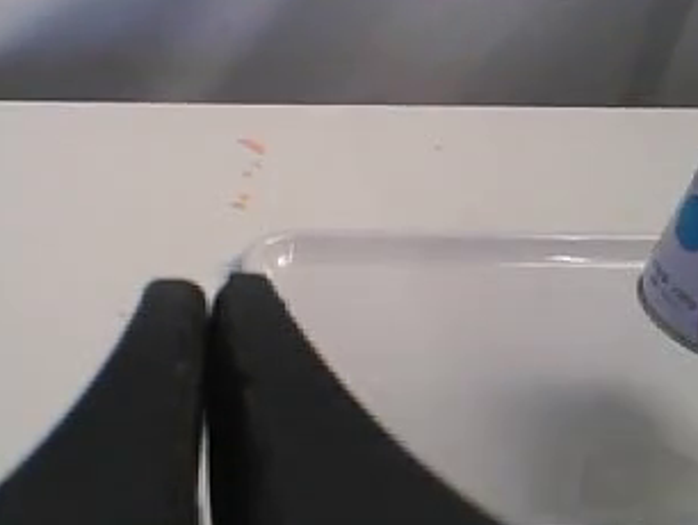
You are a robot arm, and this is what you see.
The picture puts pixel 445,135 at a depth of 74.7 cm.
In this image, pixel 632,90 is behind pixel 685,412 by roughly 49.6 cm.
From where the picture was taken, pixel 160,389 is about 9.2 cm away.
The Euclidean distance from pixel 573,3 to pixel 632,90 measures 10.9 cm.
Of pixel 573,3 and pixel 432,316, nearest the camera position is pixel 432,316.
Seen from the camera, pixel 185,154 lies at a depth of 69.1 cm.
